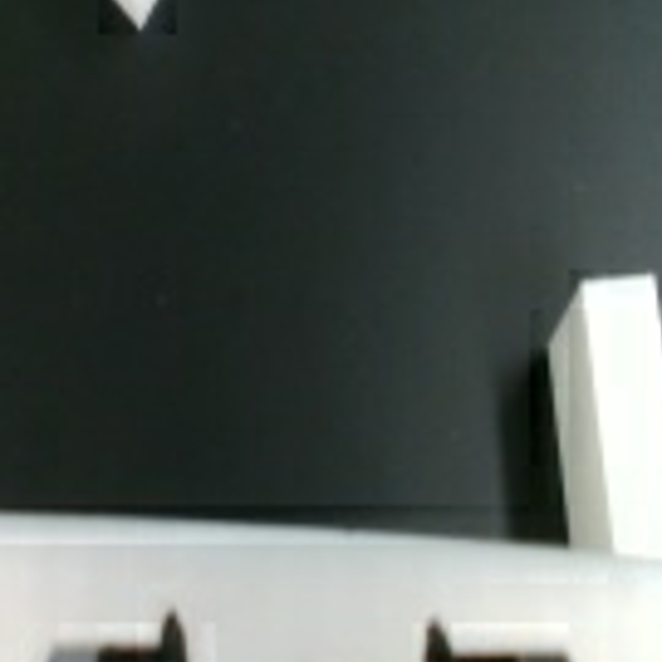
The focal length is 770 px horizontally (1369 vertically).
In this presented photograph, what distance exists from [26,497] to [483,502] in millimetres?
138

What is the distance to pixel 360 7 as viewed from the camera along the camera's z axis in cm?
27.3

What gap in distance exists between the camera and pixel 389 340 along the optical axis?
24.7 cm

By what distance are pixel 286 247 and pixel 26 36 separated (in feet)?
0.334

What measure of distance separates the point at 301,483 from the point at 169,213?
67 mm

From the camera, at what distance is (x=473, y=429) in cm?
24.3

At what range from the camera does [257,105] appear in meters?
0.262

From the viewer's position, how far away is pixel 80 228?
248mm

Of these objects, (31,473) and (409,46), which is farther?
(409,46)

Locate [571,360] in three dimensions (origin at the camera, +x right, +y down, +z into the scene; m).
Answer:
(0.069, 0.005, 0.232)

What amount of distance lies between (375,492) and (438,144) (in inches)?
2.84

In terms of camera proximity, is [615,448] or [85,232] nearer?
[615,448]

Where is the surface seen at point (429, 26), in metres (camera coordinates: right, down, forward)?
(0.034, -0.060, 0.273)

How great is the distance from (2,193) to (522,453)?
0.569ft

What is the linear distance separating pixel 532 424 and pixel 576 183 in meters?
0.051

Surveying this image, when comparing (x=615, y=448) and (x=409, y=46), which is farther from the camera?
(x=409, y=46)

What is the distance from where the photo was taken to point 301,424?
239 millimetres

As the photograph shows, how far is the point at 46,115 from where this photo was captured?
256 millimetres

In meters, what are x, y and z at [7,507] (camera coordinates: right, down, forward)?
(-0.098, 0.030, 0.228)

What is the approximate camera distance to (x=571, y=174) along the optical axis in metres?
0.264

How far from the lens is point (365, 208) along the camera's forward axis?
0.257 meters
